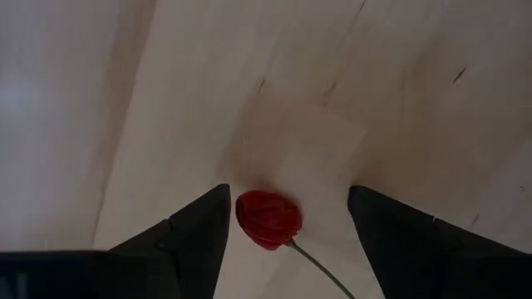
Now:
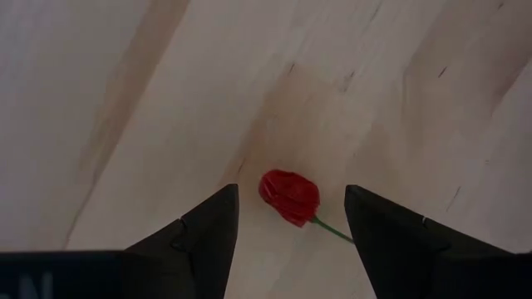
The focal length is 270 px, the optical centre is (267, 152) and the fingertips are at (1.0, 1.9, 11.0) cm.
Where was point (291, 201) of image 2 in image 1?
[265, 228]
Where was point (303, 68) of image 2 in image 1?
[276, 84]
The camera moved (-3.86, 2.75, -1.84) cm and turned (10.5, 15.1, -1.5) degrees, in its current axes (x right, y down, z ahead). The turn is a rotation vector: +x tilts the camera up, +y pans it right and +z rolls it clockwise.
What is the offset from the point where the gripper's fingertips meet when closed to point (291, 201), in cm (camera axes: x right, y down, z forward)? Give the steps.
Same point in image 1: (265, 228)
Lens distortion: small
Corrected for the turn = (265, 228) rotated by (-10.5, -15.1, 1.5) degrees = (186, 289)
Disparity in x = 186 − 291 = -105 px
Pixels from centre = 186 − 267 = -81 px
Depth = (focal length × move right − pixels from centre × move ahead) ÷ disparity = (270 × (-3.86) − (-81) × (-1.84)) ÷ (-105) = (-1042.2 − 149.04) ÷ (-105) = -1191.24 ÷ (-105) = 11.3 cm
Right of the camera = (x − centre x) × depth ÷ focal length = (291 − 267) × 11.3 ÷ 270 = 1.0 cm
Down from the camera = (y − centre y) × depth ÷ focal length = (201 − 152) × 11.3 ÷ 270 = 2.1 cm
Offset = (right, down, depth) − fingertips = (1.0, 2.1, 11.3) − (1.0, 1.9, 11.0) = (0.0, 0.2, 0.3) cm
If I closed now, would that point be between the fingertips? yes
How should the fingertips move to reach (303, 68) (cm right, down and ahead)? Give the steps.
Same point in image 1: (276, 84)
Lens distortion: small
Corrected for the turn = (276, 84) rotated by (-10.5, -15.1, 1.5) degrees = (205, 133)
Disparity in x = 205 − 303 = -98 px
Pixels from centre = 205 − 267 = -62 px
Depth = (focal length × move right − pixels from centre × move ahead) ÷ disparity = (270 × (-3.86) − (-62) × (-1.84)) ÷ (-98) = (-1042.2 − 114.08) ÷ (-98) = -1156.28 ÷ (-98) = 11.8 cm
Right of the camera = (x − centre x) × depth ÷ focal length = (303 − 267) × 11.8 ÷ 270 = 1.6 cm
Down from the camera = (y − centre y) × depth ÷ focal length = (68 − 152) × 11.8 ÷ 270 = -3.7 cm
Offset = (right, down, depth) − fingertips = (1.6, -3.7, 11.8) − (1.0, 1.9, 11.0) = (0.6, -5.6, 0.8) cm
If I closed now, would that point be between the fingertips? no
